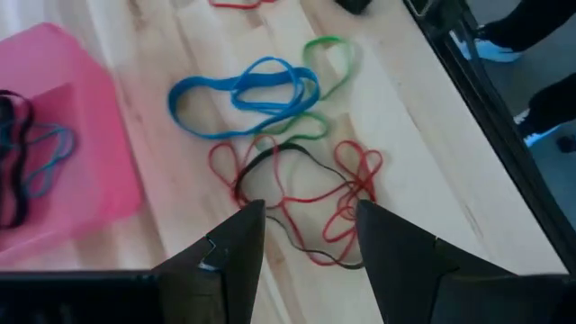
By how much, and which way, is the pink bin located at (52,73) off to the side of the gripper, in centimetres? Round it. Best guess: 26 centimetres to the left.
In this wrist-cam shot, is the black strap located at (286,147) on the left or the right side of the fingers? It's left for the black strap located at (286,147).
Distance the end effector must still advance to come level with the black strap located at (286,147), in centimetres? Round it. Roughly 17 centimetres.
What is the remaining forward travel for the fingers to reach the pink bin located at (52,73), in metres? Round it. Estimated 0.22 metres.
